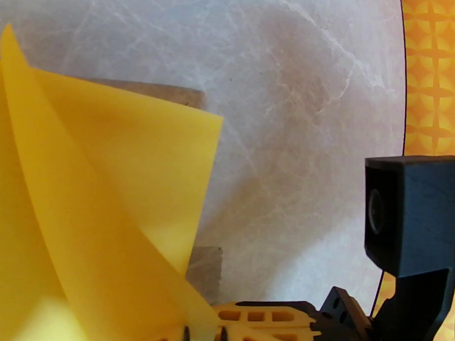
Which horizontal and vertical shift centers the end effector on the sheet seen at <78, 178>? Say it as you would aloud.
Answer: two centimetres left, four centimetres up
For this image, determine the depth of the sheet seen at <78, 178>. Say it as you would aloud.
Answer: eight centimetres
